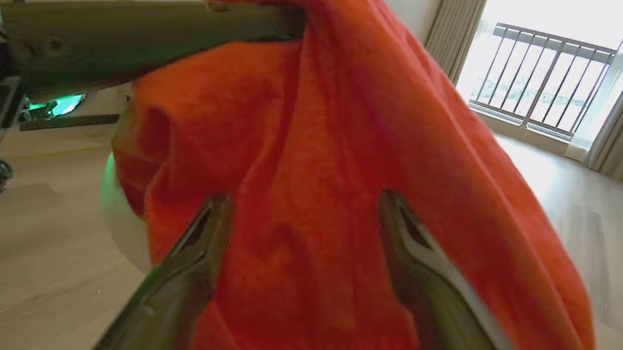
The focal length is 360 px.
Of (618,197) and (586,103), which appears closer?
(618,197)

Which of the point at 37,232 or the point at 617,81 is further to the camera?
the point at 617,81

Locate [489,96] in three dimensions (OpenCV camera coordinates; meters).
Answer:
(1.650, -0.727, 3.387)

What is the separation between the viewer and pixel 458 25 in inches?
126.88

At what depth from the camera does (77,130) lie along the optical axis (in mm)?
1331

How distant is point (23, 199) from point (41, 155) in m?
0.261

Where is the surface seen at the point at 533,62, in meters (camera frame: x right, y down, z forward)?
(1.924, -0.977, 3.132)

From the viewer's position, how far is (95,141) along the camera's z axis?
1290 mm

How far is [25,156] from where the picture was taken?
3.604 ft

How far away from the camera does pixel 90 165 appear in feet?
3.743

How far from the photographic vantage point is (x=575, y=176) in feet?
8.323

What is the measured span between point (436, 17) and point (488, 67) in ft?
2.198

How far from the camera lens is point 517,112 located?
3286 mm

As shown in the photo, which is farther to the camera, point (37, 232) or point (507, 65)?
point (507, 65)

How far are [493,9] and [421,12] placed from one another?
0.628m

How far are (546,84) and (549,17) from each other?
21.73 inches

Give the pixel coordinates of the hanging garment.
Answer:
(309, 188)

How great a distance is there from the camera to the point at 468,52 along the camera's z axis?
3.218 metres
